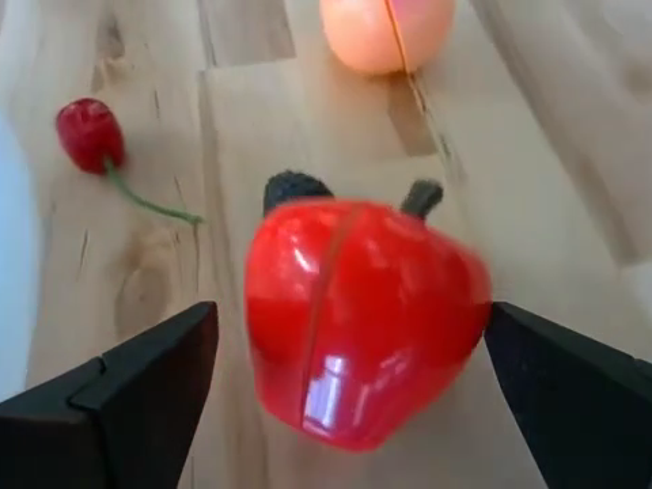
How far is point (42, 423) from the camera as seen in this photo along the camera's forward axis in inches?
1.87

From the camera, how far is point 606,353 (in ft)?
0.255

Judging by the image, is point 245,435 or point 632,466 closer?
point 632,466

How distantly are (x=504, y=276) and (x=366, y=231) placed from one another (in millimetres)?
74

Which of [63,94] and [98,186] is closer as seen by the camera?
[98,186]

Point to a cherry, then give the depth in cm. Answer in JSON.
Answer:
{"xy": [88, 132], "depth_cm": 14.9}

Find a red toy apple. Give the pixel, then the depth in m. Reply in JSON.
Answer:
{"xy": [359, 333], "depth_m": 0.081}

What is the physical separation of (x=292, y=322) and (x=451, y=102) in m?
0.131

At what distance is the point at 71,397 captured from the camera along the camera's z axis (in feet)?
0.197

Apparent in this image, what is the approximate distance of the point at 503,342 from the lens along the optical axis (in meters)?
0.100

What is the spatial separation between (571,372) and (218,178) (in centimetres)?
12.4

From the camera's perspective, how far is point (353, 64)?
174mm

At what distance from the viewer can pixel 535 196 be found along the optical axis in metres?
0.156

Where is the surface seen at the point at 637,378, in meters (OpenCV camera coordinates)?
(0.049, 0.021, 0.068)

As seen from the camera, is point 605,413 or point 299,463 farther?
point 299,463

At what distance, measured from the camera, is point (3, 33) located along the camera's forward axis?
0.195 metres

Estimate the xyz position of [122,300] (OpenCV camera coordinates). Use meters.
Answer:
(-0.063, 0.018, 0.135)

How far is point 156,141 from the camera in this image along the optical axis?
16.6cm
